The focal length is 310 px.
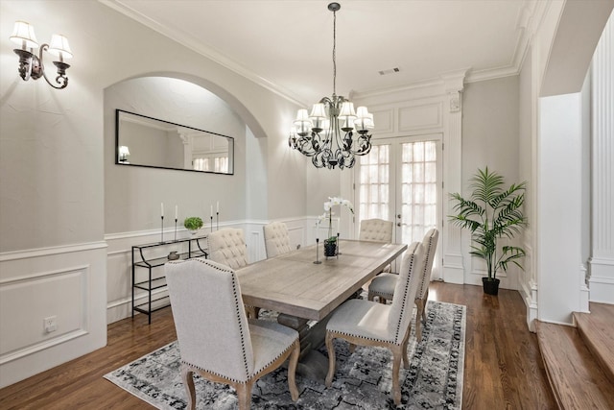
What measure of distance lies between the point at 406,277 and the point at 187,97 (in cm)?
367

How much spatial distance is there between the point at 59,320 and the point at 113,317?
2.90 ft

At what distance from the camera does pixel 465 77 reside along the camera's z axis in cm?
460

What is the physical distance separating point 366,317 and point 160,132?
3.19m

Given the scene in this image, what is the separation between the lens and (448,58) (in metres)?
4.10

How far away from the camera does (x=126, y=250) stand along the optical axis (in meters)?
3.38

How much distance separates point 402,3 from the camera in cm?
290

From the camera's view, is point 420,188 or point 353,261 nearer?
point 353,261

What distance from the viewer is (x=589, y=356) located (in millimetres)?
2299

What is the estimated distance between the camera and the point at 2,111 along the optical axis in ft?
7.12

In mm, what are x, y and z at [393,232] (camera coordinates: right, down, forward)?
(1441, 462, 5113)

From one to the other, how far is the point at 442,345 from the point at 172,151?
145 inches

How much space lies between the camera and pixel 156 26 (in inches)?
124

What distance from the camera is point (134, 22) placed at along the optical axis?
2990mm

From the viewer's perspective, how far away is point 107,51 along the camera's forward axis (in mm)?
2771

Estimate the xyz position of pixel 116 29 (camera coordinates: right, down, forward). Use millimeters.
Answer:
(-1755, -1618, 2840)

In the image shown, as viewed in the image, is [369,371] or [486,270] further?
[486,270]

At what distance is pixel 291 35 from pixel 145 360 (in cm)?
350

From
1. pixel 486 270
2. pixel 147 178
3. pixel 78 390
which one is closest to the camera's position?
pixel 78 390

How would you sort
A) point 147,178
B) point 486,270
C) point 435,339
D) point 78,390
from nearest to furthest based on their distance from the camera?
1. point 78,390
2. point 435,339
3. point 147,178
4. point 486,270

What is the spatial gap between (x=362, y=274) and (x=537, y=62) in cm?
269

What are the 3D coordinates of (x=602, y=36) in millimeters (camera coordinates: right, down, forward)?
(2853, -1628, 2971)

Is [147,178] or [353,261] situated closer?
[353,261]
